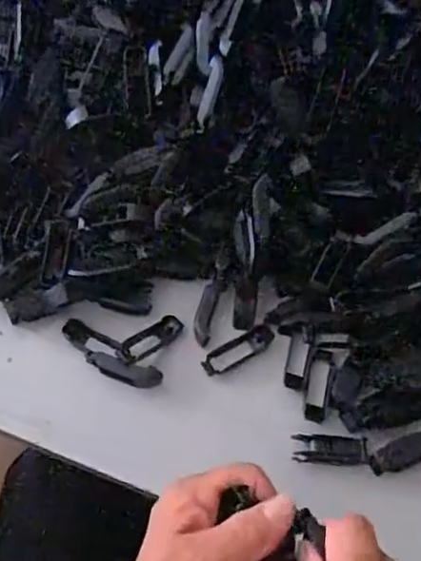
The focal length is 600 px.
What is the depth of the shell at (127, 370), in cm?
41.8
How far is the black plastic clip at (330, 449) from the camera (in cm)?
39.1
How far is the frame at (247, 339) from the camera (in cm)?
42.8
